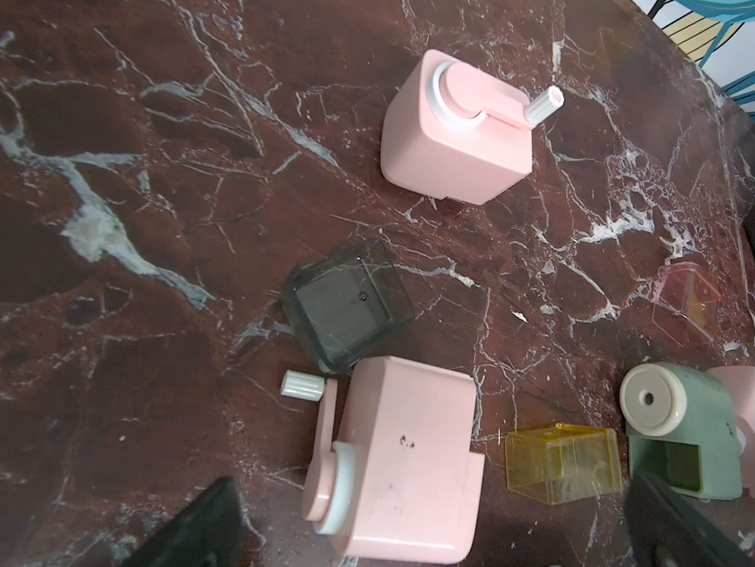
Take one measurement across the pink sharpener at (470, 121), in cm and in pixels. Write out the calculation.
Actual size ≈ 7.2 cm
Edge pixels: (447, 197), (485, 73)
Size in pixels = sqrt((485 - 447)^2 + (197 - 73)^2) = 130 px
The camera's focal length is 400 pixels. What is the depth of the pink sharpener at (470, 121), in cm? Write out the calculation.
Depth = focal length * actual size / size in pixels = 400 * 7.2 / 130 = 22.2 cm
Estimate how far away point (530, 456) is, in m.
0.24
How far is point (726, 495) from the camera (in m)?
0.28
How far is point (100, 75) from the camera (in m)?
0.20
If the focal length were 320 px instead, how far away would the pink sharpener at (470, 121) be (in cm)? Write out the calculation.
Depth = focal length * actual size / size in pixels = 320 * 7.2 / 130 = 17.7 cm
